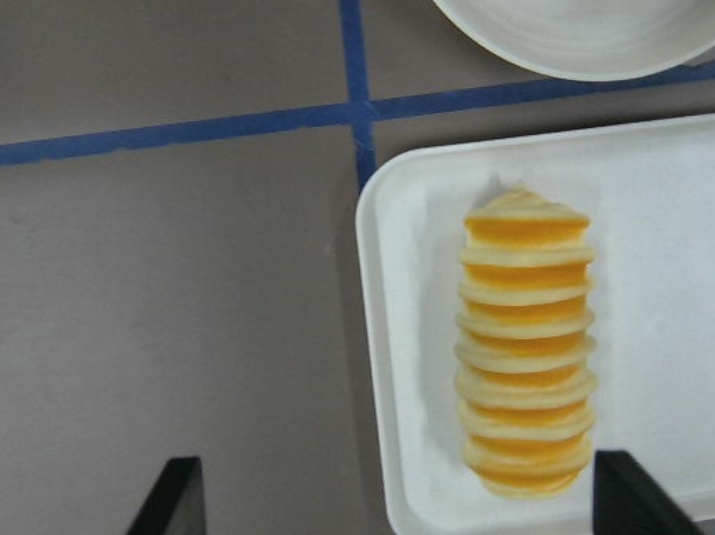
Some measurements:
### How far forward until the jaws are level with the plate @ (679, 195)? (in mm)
171 mm.

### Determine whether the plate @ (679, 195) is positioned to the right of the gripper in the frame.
Yes.

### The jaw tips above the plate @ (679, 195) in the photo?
No.

